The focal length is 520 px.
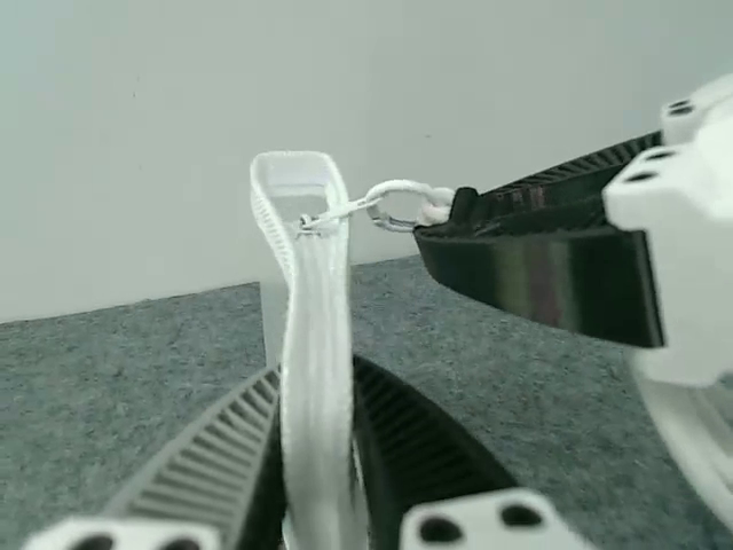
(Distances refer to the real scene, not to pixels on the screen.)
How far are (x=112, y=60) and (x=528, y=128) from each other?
0.395 m

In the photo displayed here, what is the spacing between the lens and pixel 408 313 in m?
0.458

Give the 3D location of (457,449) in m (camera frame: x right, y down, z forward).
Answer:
(0.016, 0.030, 0.091)

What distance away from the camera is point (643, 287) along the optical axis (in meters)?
0.096

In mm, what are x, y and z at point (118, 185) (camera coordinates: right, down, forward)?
(-236, -91, 496)

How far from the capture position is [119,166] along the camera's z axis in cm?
48.7

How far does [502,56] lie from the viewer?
492 millimetres

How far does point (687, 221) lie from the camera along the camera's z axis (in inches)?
3.38

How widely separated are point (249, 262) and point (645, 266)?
0.494 m

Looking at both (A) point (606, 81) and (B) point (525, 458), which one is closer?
(B) point (525, 458)

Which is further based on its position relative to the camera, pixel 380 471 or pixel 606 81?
pixel 606 81

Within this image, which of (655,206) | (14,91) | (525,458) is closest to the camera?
(655,206)

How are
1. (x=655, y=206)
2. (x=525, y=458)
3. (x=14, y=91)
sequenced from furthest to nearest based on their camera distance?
1. (x=14, y=91)
2. (x=525, y=458)
3. (x=655, y=206)

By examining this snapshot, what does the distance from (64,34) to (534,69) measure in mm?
417

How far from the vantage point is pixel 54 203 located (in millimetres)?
495

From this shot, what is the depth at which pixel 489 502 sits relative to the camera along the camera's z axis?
0.076 meters

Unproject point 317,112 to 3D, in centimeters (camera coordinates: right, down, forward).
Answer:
(-4.5, -15.9, 48.9)

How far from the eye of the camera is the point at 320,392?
11.1 cm

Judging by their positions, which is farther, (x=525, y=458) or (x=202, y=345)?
(x=202, y=345)

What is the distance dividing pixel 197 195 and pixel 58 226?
0.449ft

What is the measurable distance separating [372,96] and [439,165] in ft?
0.325

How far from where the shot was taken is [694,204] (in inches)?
3.31

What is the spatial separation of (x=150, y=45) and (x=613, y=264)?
456 millimetres
